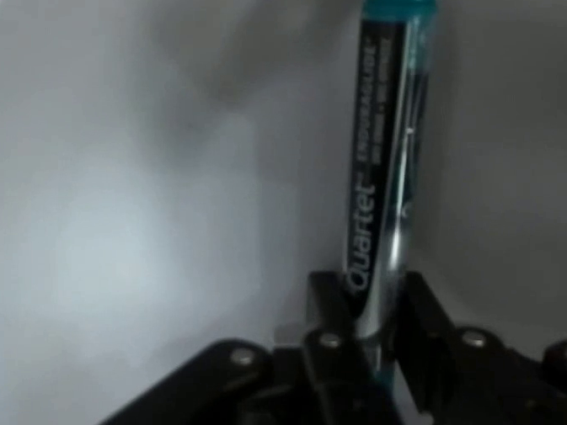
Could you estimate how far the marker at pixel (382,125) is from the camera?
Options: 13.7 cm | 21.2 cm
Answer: 13.7 cm
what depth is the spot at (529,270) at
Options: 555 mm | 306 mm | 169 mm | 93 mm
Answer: 169 mm
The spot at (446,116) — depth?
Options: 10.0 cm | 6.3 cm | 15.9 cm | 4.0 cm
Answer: 15.9 cm
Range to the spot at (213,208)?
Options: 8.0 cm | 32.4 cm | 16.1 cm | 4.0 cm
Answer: 16.1 cm
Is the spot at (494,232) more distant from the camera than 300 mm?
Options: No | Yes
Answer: No
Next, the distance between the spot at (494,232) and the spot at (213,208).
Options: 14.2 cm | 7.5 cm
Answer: 7.5 cm
